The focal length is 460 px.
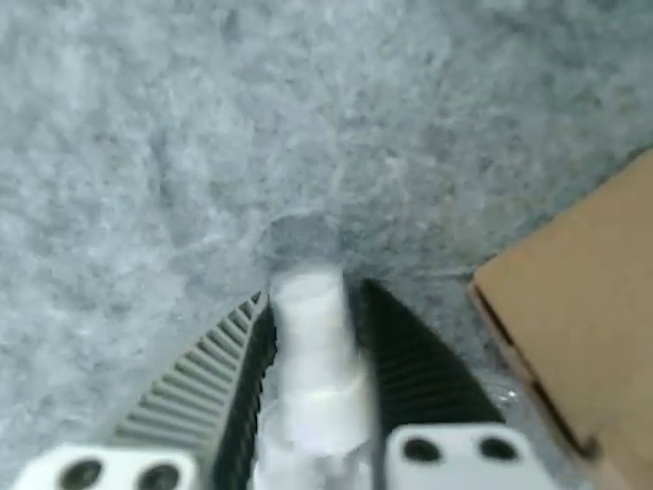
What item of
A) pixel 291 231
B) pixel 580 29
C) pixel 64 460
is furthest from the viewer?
pixel 291 231

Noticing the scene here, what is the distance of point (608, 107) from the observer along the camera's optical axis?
100mm

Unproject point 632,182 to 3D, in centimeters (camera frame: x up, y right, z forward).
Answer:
(1.4, 6.5, 9.8)

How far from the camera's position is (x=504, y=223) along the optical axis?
11.2cm

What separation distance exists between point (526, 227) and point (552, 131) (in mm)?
23

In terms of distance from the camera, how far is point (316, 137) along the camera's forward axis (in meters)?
0.106

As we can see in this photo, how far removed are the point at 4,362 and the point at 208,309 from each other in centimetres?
7.4

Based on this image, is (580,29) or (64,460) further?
(580,29)

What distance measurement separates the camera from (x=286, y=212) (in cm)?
11.5

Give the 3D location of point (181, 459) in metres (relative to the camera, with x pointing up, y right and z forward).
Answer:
(-0.034, -0.023, 0.074)

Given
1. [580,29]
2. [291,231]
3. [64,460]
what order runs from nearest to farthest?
[64,460]
[580,29]
[291,231]

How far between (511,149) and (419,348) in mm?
50

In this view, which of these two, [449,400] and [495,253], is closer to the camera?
[449,400]

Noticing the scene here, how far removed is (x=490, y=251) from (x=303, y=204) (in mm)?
48

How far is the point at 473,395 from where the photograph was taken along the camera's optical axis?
90 millimetres

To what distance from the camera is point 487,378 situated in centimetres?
13.3

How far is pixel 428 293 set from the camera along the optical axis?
12.1 cm

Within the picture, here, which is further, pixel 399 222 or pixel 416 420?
pixel 399 222

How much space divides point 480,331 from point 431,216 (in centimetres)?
3.7

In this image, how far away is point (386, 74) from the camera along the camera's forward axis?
0.100 metres

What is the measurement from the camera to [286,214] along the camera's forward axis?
11.5 centimetres

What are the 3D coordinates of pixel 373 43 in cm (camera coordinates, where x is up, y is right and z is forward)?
(4.3, 1.0, 9.7)

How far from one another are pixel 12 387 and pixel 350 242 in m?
0.124
